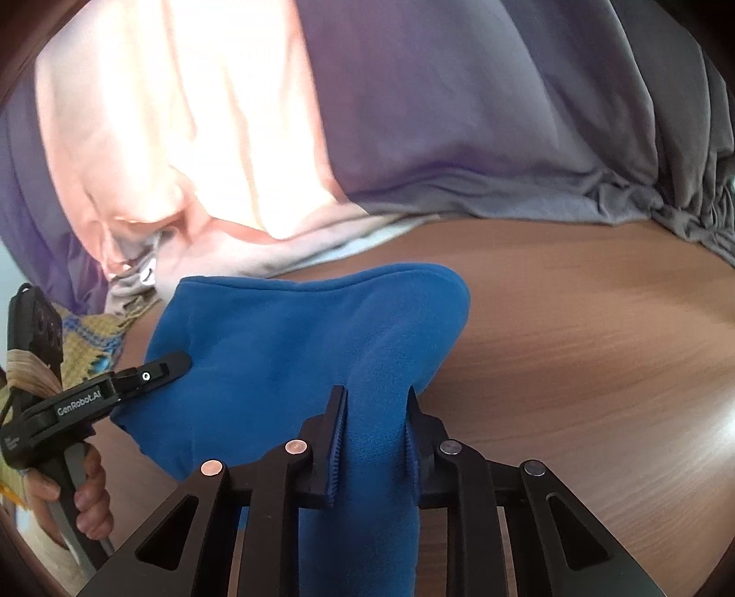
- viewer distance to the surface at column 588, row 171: 29.7 centimetres
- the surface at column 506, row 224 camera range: 32.5 centimetres
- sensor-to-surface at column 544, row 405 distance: 17.0 centimetres
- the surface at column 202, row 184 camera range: 25.8 centimetres
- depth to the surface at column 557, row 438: 15.1 centimetres
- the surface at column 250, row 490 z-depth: 6.3 centimetres
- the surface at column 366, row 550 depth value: 7.5 centimetres
